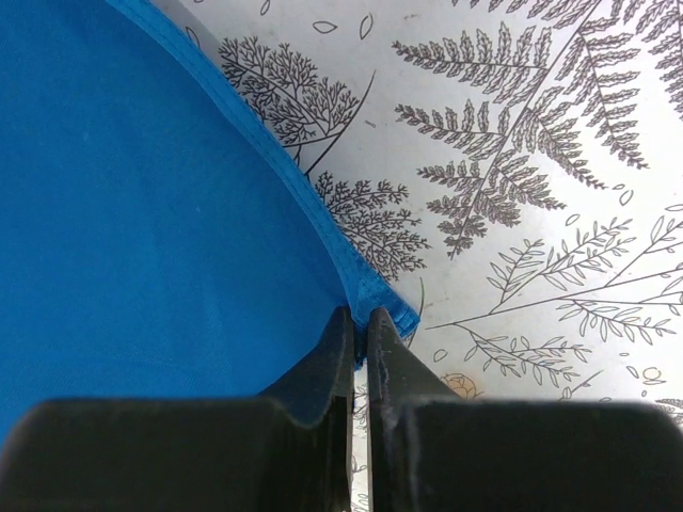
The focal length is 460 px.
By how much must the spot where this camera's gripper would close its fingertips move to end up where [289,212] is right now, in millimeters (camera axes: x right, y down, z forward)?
(-25, -35, 15)

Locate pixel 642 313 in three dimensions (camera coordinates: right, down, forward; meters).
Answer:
(0.106, 0.020, 0.155)

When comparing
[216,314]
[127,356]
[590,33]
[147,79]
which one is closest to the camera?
[590,33]

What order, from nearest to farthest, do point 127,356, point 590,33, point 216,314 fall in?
point 590,33 → point 216,314 → point 127,356

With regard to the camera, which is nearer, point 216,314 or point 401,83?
point 401,83

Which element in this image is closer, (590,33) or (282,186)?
(590,33)

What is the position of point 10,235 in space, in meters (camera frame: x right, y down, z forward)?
(-0.140, -0.009, 0.200)

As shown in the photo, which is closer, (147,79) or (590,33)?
(590,33)

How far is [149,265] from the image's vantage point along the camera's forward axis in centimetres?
18.9

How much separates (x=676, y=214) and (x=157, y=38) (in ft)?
0.560

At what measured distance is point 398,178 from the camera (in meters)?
0.152

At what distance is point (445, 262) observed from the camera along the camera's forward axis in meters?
0.162

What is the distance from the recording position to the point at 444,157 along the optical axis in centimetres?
14.6

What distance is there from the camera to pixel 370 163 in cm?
15.1

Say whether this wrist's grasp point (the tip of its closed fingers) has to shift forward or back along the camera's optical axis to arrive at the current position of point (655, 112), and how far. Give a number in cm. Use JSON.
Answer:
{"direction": "back", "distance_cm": 2.1}

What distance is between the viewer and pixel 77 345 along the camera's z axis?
0.220 metres

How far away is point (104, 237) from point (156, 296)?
0.101 feet

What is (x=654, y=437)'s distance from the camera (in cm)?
3.0

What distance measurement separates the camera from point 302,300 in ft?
0.584

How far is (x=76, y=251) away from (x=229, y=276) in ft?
0.225

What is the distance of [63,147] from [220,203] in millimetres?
63

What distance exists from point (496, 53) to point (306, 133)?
6.2 centimetres

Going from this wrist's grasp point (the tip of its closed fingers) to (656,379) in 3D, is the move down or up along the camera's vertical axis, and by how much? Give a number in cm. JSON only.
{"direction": "down", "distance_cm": 2.6}

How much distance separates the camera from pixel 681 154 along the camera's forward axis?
131 mm

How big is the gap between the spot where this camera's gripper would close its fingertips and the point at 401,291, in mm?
28

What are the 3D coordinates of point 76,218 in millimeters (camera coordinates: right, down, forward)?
(-105, -15, 188)

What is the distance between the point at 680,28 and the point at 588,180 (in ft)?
0.148
